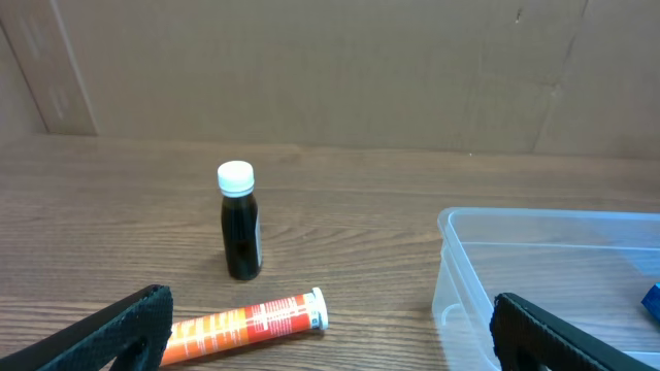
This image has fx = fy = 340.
which direction should the robot hand go, and how much, to face the orange tube at (209, 334) straight on
Report lengths in centimeters.
Left 9 centimetres and down 13 centimetres.
How far is the white cap at (234, 170) from the end effector fingertips, in centimeters?
21 centimetres.
How far must I translate sideways so my jaws align with the container at (573, 259), in centimeters?
Right 21 centimetres.
Are the gripper fingertips closer than 8.8 centimetres to the bottle at (241, 236)?
No.
